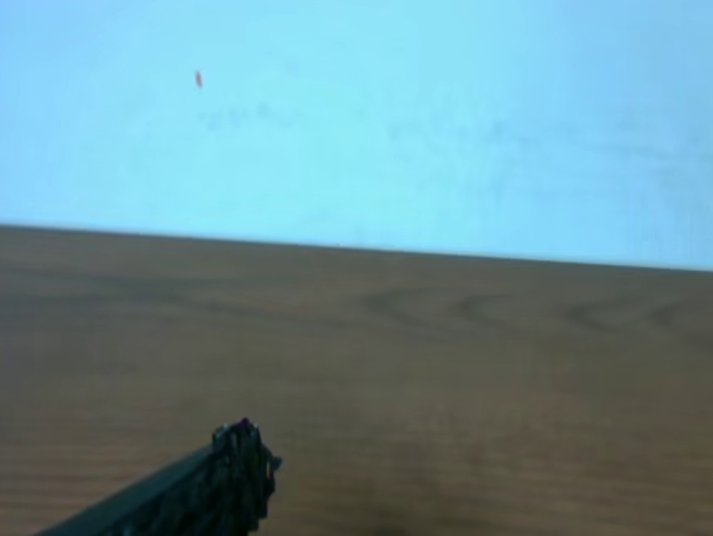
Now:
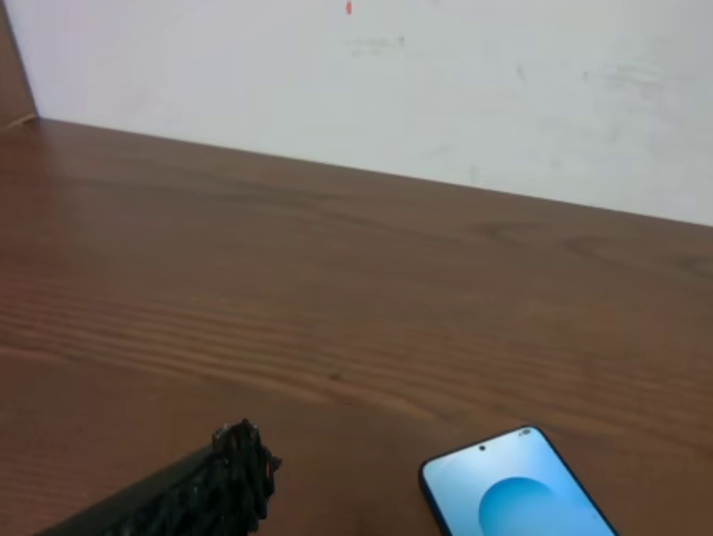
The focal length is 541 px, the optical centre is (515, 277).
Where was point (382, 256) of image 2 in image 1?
[259, 353]
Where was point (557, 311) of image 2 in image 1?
[446, 397]
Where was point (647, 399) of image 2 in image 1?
[535, 493]
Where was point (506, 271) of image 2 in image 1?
[394, 353]
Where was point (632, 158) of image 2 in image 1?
[519, 207]
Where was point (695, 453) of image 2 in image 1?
out of view
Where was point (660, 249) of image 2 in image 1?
[552, 301]
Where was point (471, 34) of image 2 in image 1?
[337, 98]
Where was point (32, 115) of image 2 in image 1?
out of view
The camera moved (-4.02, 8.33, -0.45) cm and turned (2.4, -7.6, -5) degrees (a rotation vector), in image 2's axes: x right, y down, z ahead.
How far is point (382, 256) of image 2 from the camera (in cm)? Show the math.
Match in image 1: (259, 353)
Lens distortion: small
With the camera's turn undone = (259, 353) rotated by (-2.4, 7.6, 5) degrees = (335, 353)
Parallax in y = 353 - 256 = 97 px
Pixels from centre = 353 - 277 = 76 px
Depth = (focal length × move down - pixels from centre × move ahead) / parallax = (541 × 8.33 - 76 × (-0.45)) / 97 = (4506.53 - (-34.2)) / 97 = 4540.73 / 97 = 46.8 cm
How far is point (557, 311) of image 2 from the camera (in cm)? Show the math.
Match in image 1: (446, 397)
Lens distortion: small
With the camera's turn undone = (446, 397) rotated by (-2.4, 7.6, 5) degrees = (507, 416)
Parallax in y = 416 - 311 = 105 px
Pixels from centre = 416 - 277 = 139 px
Depth = (focal length × move down - pixels from centre × move ahead) / parallax = (541 × 8.33 - 139 × (-0.45)) / 105 = (4506.53 - (-62.55)) / 105 = 4569.08 / 105 = 43.5 cm
